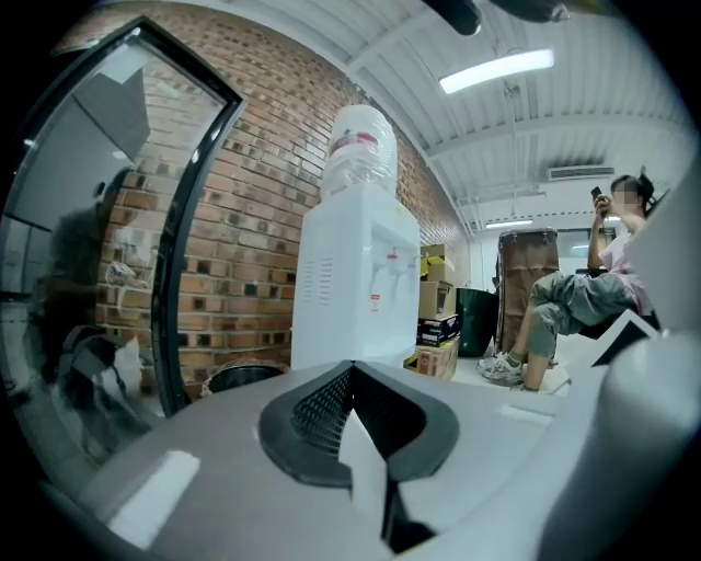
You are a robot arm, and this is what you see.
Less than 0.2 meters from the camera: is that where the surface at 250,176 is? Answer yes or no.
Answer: No.
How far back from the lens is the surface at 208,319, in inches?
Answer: I'd estimate 17.1 inches.
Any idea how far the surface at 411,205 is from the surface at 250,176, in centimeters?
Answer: It comes to 140.7 centimeters.
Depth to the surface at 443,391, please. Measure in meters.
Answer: Its depth is about 0.063 meters.
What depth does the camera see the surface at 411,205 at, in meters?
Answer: Roughly 1.475 meters from the viewpoint.
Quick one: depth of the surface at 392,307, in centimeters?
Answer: Somewhere near 45.1 centimeters.
